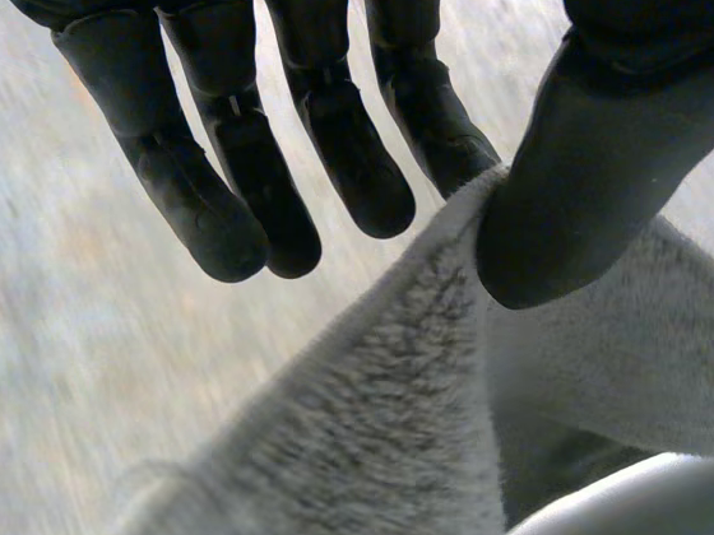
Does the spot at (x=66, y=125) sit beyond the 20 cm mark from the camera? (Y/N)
Y

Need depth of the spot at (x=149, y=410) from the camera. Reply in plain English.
The distance between the camera and the spot at (x=149, y=410) comes out to 43.2 cm.

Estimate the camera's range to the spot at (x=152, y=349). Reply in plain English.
The z-distance from the camera to the spot at (x=152, y=349) is 43.8 cm.

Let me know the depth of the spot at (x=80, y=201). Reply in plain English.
Along the camera's viewing axis, the spot at (x=80, y=201) is 44.8 cm out.

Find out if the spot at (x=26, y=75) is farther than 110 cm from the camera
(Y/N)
N

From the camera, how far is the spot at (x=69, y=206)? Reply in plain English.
The spot at (x=69, y=206) lies at roughly 44.7 cm from the camera.

